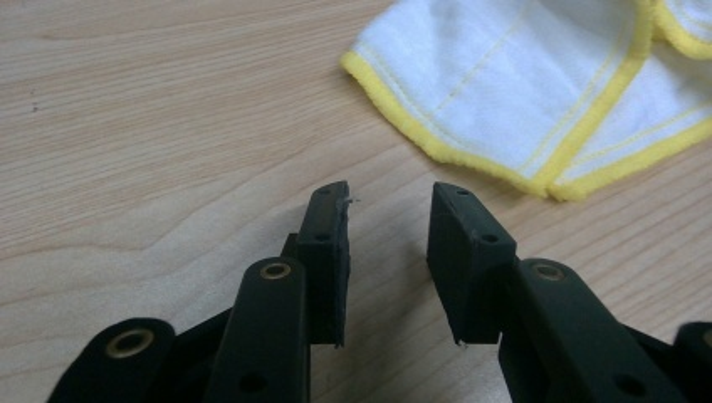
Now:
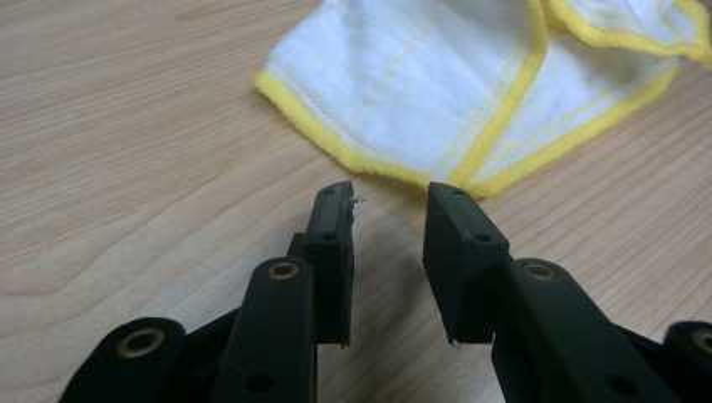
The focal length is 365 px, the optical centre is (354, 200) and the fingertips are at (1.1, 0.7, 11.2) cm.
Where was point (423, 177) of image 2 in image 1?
[512, 173]
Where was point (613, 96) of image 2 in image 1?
[703, 111]
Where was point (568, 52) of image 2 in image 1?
[659, 62]
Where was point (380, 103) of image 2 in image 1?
[468, 95]
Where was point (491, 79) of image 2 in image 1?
[583, 82]
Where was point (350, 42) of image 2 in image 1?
[438, 33]
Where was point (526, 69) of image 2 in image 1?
[621, 75]
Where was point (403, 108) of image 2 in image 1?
[492, 103]
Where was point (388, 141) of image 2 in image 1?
[475, 135]
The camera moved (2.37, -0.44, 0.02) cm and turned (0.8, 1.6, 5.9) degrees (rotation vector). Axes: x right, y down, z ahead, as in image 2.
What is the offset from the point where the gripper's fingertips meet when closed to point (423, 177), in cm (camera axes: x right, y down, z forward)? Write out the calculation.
Same point in image 1: (512, 173)
Lens distortion: small
Without the rotation = (512, 173) rotated by (-0.8, -1.6, -5.9) degrees = (497, 163)
Parallax in x = 497 - 423 = 74 px
Pixels from centre = 497 - 354 = 143 px
Depth = (focal length · move right - pixels from centre · move ahead) / parallax = (365 · 2.37 - 143 · 0.02) / 74 = (865.05 - 2.86) / 74 = 862.19 / 74 = 11.7 cm
Right of the camera = (x - centre x) · depth / focal length = (423 - 354) · 11.7 / 365 = 2.2 cm
Down from the camera = (y - centre y) · depth / focal length = (177 - 200) · 11.7 / 365 = -0.7 cm
From the fingertips = (right, down, depth) - fingertips = (2.2, -0.7, 11.7) - (1.1, 0.7, 11.2) = (1.1, -1.4, 0.5) cm
Between the fingers? maybe
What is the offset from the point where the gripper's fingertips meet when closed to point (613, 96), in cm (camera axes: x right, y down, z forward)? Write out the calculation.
Same point in image 1: (703, 111)
Lens distortion: small
Without the rotation = (703, 111) rotated by (-0.8, -1.6, -5.9) degrees = (672, 85)
Parallax in x = 672 - 613 = 59 px
Pixels from centre = 672 - 354 = 318 px
Depth = (focal length · move right - pixels from centre · move ahead) / parallax = (365 · 2.37 - 318 · 0.02) / 59 = (865.05 - 6.36) / 59 = 858.69 / 59 = 14.6 cm
Right of the camera = (x - centre x) · depth / focal length = (613 - 354) · 14.6 / 365 = 10.4 cm
Down from the camera = (y - centre y) · depth / focal length = (96 - 200) · 14.6 / 365 = -4.2 cm
From the fingertips = (right, down, depth) - fingertips = (10.4, -4.2, 14.6) - (1.1, 0.7, 11.2) = (9.3, -4.9, 3.4) cm
Between the fingers? no
